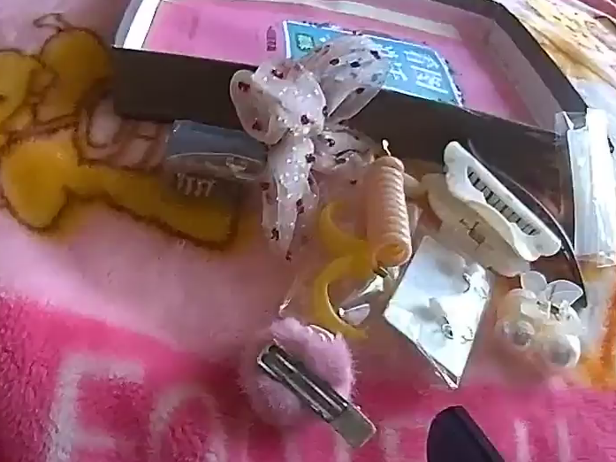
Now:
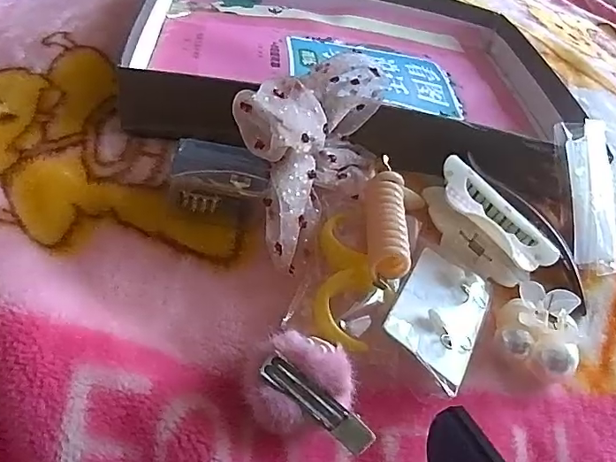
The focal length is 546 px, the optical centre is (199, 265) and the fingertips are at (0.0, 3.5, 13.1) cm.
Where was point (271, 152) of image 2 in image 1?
[269, 134]
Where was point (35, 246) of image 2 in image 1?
[25, 230]
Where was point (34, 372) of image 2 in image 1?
[23, 359]
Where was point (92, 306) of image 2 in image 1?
[84, 292]
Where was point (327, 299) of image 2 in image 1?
[325, 287]
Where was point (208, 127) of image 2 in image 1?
[203, 111]
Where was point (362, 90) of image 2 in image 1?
[362, 73]
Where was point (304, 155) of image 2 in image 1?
[302, 138]
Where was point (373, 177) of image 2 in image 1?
[372, 162]
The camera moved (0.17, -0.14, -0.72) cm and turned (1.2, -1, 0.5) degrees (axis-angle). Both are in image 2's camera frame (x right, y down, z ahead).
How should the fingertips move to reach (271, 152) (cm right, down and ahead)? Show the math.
In image 1: (269, 134)
Lens distortion: small
With the camera's turn undone = (269, 134) rotated by (-1.2, 1, -0.5) degrees = (277, 145)
Shift in y = 145 - 152 = -7 px, too small to triangulate
Estimated depth ≈ 20.6 cm
Right of the camera ≈ 2.8 cm
Down from the camera ≈ -4.4 cm
From the fingertips = (right, down, depth) - fingertips = (2.8, -4.4, 20.6) - (0.0, 3.5, 13.1) = (2.8, -7.9, 7.5) cm
If I closed now, would that point be between the fingertips? no
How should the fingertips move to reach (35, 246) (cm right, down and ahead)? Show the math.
In image 1: (25, 230)
Lens distortion: small
With the camera's turn undone = (25, 230) rotated by (-1.2, 1, -0.5) degrees = (35, 243)
Shift in y = 243 - 246 = -3 px, too small to triangulate
Estimated depth ≈ 22.4 cm
Right of the camera ≈ -6.9 cm
Down from the camera ≈ -0.8 cm
From the fingertips = (right, down, depth) - fingertips = (-6.9, -0.8, 22.4) - (0.0, 3.5, 13.1) = (-6.9, -4.3, 9.3) cm
If I closed now, would that point be between the fingertips? no
